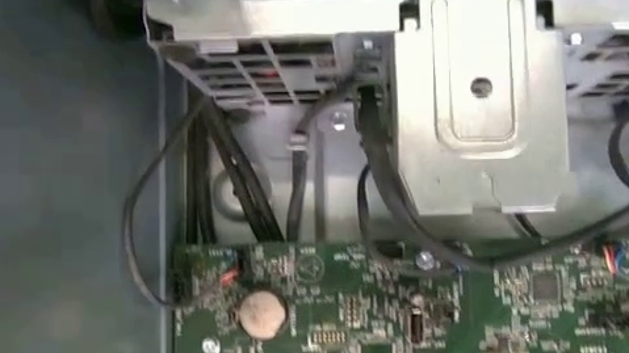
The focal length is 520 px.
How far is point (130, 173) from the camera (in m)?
0.196
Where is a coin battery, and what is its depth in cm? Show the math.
Pixel: (261, 311)
Edge pixels: (244, 297), (279, 331)
Size in the image = √((279 − 244)² + (331 − 297)²) = 49 px
Physical size ≈ 2.1 cm
Depth = focal length × physical size / size in the image = 520 × 2.1 / 49 = 22.3 cm
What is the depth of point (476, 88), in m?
0.150
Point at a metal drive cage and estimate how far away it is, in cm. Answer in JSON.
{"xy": [481, 78], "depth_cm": 14.9}
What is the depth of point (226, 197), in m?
0.245
